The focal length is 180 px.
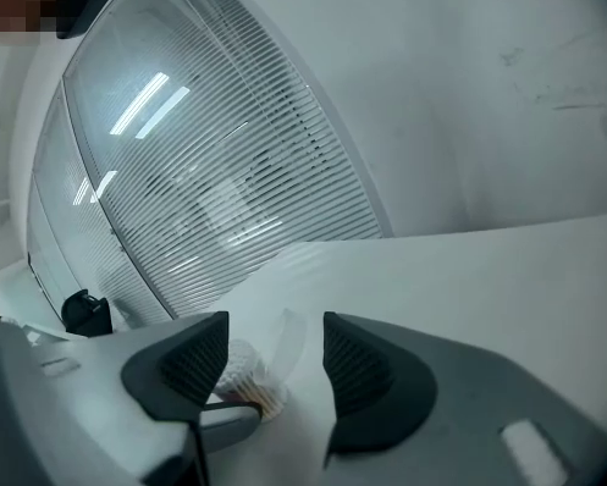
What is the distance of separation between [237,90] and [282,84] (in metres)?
0.149

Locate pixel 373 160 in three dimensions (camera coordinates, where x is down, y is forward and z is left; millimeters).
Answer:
(-242, 518, -217)

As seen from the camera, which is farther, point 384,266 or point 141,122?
point 141,122

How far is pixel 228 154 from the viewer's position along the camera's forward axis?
52.6cm

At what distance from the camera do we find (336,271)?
34.2 centimetres

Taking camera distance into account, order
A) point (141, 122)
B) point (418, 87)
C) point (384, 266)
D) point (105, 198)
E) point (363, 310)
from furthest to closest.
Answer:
1. point (105, 198)
2. point (141, 122)
3. point (418, 87)
4. point (384, 266)
5. point (363, 310)

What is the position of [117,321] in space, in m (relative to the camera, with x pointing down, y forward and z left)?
(0.685, 0.977, 1.404)

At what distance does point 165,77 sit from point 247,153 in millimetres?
469

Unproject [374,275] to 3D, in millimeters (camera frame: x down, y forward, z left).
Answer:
(50, 282, -108)

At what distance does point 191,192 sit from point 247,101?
14.82 inches

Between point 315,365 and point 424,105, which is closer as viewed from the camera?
point 315,365

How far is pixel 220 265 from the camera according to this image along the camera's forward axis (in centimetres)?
68.9

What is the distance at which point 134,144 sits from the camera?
49.7cm

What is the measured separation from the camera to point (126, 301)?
2.795 feet

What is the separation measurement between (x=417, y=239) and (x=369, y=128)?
371 millimetres

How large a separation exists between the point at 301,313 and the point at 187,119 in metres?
0.690

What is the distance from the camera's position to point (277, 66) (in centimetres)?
42.1

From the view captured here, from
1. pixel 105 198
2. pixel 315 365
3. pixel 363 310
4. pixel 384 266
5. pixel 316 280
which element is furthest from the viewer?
pixel 105 198

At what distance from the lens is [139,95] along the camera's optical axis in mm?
415

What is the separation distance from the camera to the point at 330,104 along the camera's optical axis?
0.469 metres

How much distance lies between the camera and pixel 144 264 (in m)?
0.724

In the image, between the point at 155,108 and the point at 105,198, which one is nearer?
the point at 155,108

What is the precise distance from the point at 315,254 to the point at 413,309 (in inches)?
10.76
